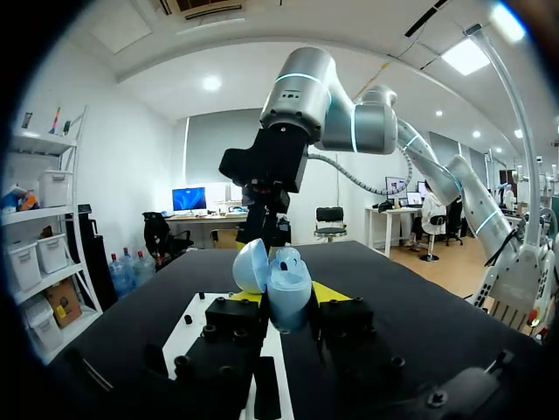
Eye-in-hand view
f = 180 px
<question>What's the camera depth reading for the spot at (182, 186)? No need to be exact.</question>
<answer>282 centimetres.</answer>
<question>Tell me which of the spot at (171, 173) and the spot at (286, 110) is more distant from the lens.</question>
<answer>The spot at (171, 173).</answer>
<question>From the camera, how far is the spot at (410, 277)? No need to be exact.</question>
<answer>34 centimetres.</answer>
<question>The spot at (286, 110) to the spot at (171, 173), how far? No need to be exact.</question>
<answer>336 centimetres.</answer>
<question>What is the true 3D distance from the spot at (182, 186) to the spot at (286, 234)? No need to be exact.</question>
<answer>201 centimetres.</answer>
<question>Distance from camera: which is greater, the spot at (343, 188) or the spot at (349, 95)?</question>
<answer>The spot at (343, 188).</answer>
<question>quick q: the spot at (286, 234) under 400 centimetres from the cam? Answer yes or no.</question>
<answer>Yes.</answer>
